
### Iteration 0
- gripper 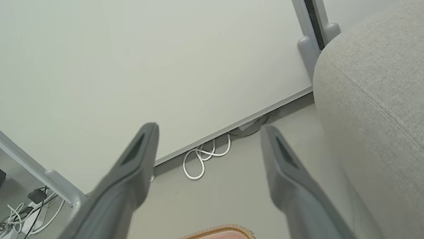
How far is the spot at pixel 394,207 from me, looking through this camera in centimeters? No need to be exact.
27
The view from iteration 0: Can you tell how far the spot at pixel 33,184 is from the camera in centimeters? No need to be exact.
150
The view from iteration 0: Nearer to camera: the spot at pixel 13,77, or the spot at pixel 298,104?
spot at pixel 13,77

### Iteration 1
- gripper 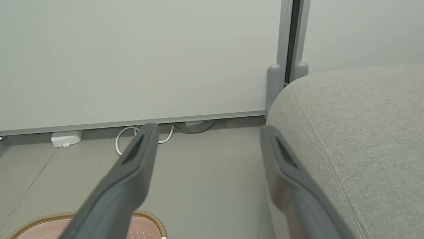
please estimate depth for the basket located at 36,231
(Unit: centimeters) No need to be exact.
47
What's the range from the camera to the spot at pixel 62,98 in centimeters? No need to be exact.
79
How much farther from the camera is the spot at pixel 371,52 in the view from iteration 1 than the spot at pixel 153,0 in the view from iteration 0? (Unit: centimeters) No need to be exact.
10
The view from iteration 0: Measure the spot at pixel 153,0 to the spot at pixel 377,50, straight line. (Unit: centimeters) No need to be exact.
52

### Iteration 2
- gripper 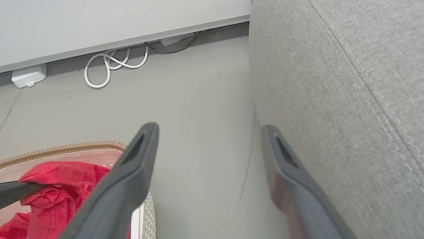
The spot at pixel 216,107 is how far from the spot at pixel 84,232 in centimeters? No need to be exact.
57

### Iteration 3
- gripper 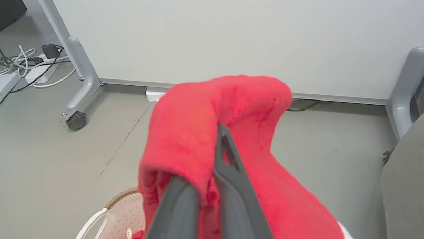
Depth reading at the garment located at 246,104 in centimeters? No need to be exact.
11
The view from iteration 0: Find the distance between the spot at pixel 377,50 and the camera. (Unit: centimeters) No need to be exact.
34

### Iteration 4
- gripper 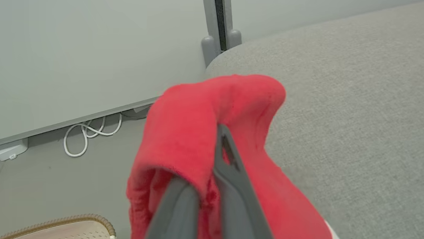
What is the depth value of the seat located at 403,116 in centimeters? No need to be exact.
27
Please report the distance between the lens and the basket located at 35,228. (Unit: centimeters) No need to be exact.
47
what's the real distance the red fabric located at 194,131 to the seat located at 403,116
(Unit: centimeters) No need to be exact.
28
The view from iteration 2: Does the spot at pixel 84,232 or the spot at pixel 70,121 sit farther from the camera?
spot at pixel 70,121

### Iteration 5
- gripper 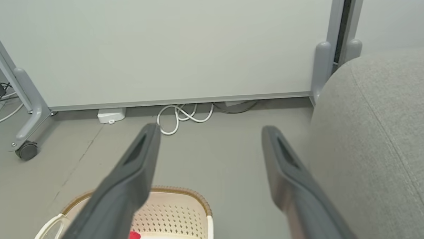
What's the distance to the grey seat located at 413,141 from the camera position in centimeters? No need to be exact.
27
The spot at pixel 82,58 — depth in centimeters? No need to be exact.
79
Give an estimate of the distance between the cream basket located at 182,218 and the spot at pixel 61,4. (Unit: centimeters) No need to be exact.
64
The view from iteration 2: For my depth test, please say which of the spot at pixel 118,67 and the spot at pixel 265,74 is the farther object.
spot at pixel 118,67
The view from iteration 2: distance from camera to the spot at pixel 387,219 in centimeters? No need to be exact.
14
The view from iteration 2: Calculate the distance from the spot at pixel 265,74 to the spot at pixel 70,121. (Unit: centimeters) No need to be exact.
54
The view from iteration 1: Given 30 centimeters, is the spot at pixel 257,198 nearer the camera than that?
nope
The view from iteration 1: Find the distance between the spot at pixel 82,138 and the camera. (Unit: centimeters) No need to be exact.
92
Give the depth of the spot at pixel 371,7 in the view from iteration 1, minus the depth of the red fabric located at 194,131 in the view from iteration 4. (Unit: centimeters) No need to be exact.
58
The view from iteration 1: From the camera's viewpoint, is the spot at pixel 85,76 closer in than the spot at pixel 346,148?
nope
